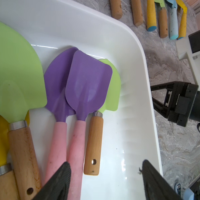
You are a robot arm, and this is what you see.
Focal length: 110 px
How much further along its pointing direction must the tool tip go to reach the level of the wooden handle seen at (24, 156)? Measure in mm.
About 23 mm
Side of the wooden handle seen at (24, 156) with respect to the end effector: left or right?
Left
